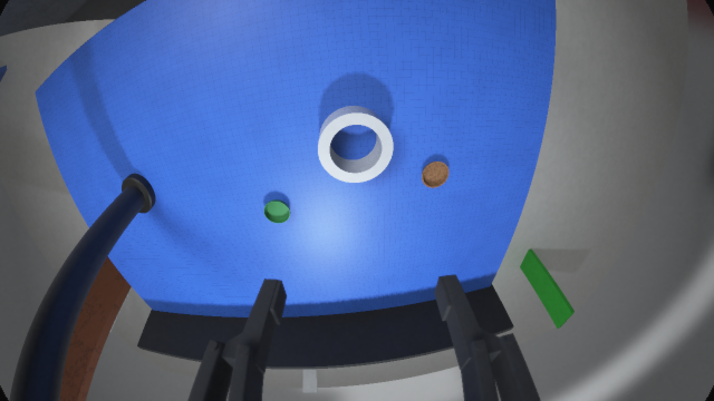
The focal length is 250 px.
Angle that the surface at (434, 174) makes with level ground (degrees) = 1
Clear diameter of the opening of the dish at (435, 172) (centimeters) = 5
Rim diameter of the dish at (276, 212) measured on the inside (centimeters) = 5
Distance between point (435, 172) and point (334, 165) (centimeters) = 19
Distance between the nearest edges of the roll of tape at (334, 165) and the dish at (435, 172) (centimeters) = 8
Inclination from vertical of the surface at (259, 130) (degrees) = 90
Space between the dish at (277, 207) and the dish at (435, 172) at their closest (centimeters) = 24
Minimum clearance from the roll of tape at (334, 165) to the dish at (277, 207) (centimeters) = 11
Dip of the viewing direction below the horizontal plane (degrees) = 56
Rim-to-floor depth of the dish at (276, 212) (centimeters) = 1
